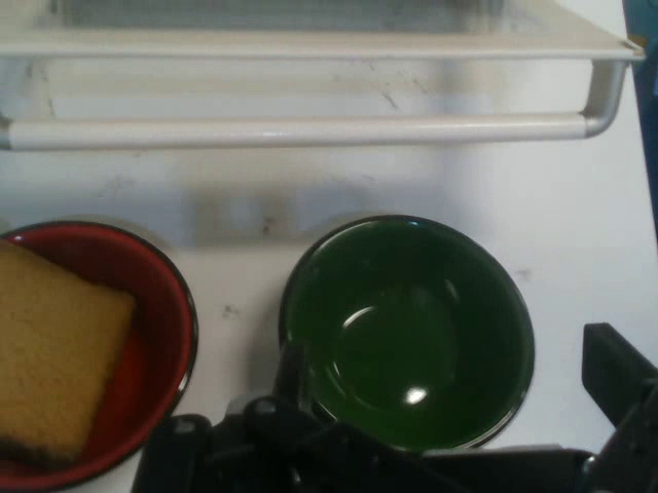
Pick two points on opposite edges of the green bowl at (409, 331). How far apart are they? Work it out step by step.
True size ≈ 15.2 cm
Edge pixels: (287, 283), (531, 381)
Apparent size = √((531 − 287)² + (381 − 283)²) = 263 px
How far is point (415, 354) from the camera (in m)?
0.417
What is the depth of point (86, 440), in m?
0.340
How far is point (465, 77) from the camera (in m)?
0.554
